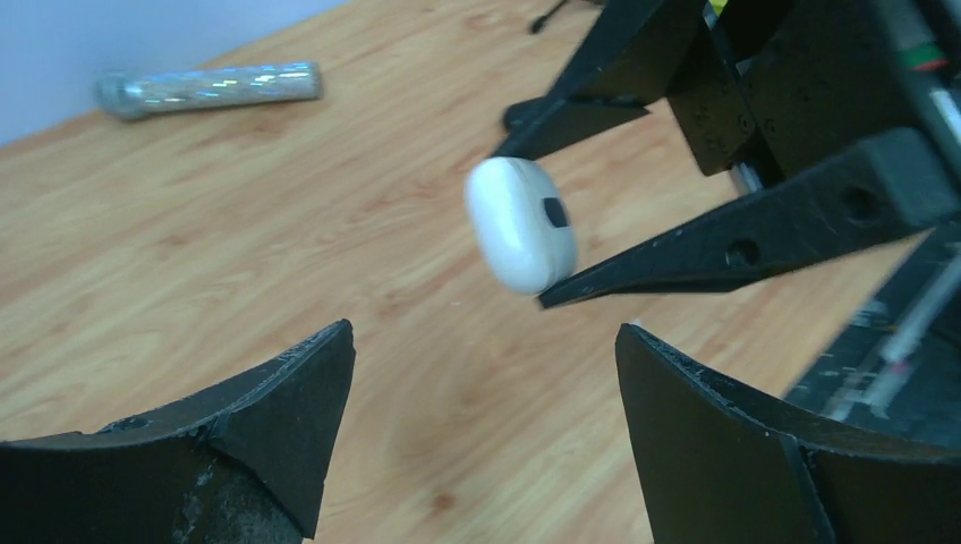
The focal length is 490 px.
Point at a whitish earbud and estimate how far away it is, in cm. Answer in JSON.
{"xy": [511, 195], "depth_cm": 17.4}
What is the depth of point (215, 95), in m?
0.534
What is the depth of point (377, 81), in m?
0.585
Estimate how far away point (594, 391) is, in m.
0.394
